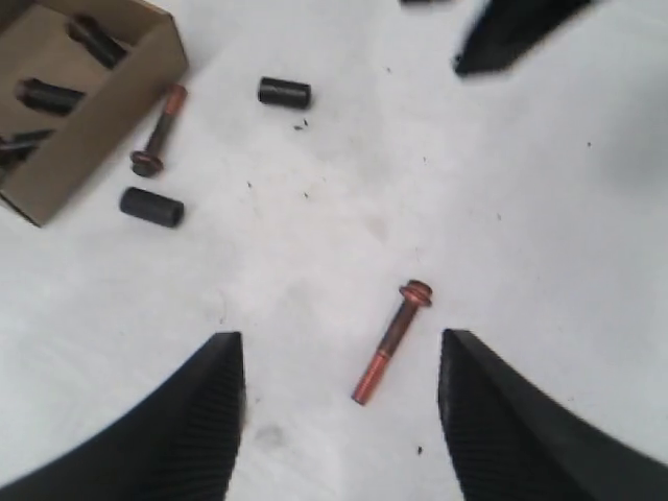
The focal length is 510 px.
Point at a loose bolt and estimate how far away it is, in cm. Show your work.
Position in the image: (392, 339)
Edges: (351, 394), (424, 283)
Size in pixels = sqrt((424 - 351)^2 + (394 - 283)^2) = 133 px
Real size ≈ 7.2 cm
Depth = focal length * real size / size in pixels = 510 * 7.2 / 133 = 27.6 cm
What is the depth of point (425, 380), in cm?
27.6
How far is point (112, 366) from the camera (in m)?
0.280
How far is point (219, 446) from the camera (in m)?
0.098
